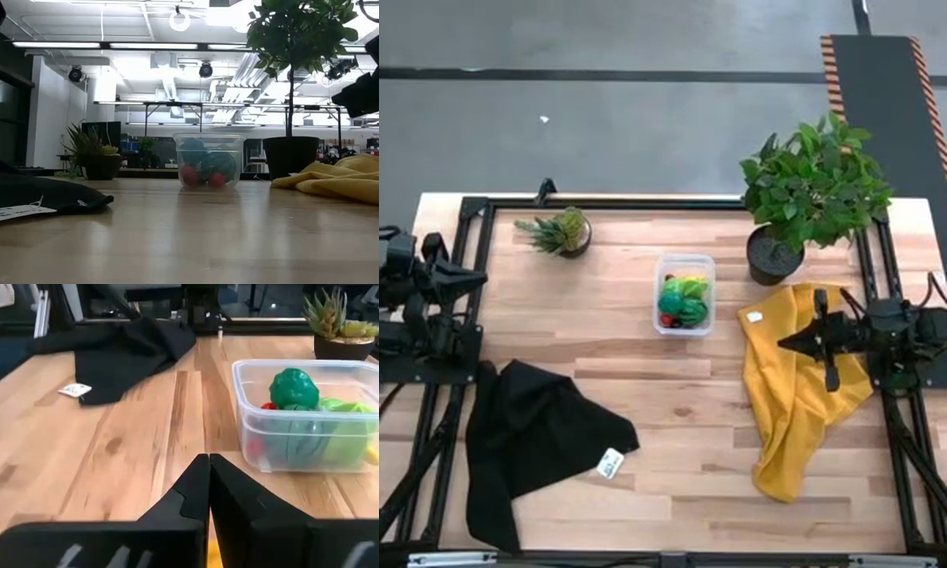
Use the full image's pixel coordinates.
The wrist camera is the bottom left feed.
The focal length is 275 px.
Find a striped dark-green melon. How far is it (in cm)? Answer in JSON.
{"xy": [306, 441], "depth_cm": 24.2}
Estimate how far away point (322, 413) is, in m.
0.23
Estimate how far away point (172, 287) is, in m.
1.01
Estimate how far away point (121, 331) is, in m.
0.57
